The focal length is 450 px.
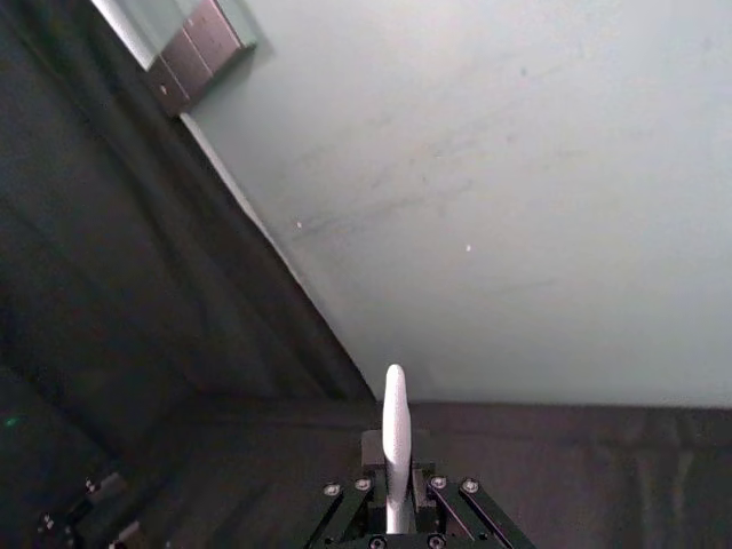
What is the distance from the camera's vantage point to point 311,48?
0.662 meters

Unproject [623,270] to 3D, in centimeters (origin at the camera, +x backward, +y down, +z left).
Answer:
(-63.5, -0.7, -36.7)

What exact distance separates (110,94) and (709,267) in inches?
37.74

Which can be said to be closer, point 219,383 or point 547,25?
point 547,25

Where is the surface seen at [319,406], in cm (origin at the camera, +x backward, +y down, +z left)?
(-59.7, 17.4, 6.1)

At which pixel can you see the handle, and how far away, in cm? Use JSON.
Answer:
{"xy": [397, 447], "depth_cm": 14.3}

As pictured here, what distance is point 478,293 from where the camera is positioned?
792 millimetres

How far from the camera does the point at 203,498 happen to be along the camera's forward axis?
0.562 meters

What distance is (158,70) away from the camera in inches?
30.61

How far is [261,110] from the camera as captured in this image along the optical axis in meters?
0.779

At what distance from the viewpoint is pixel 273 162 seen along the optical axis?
842 mm

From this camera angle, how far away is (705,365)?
663 mm

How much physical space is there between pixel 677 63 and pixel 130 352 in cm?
90.2

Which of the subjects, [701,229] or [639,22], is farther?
[701,229]

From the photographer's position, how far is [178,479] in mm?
622

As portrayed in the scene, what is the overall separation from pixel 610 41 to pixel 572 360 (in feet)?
1.669

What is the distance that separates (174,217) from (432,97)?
0.522m

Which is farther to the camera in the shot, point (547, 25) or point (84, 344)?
point (84, 344)
